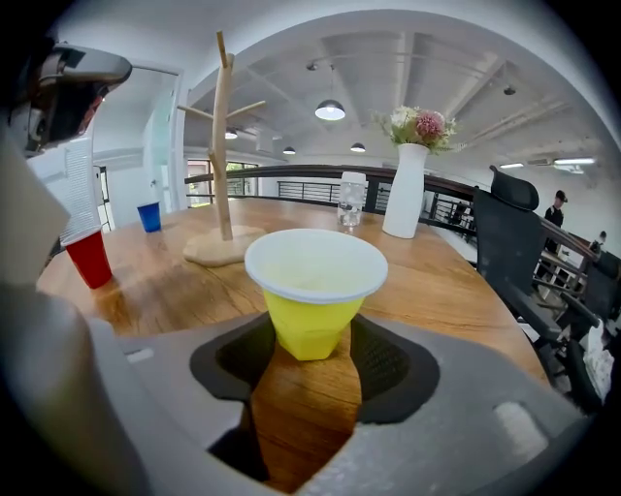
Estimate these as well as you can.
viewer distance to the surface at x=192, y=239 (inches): 9.1
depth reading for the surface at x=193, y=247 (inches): 8.0
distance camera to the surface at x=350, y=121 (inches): 175.8
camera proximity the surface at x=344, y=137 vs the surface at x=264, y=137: surface at x=264, y=137
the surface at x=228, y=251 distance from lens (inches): 8.0
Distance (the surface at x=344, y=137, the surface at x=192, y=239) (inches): 270.4
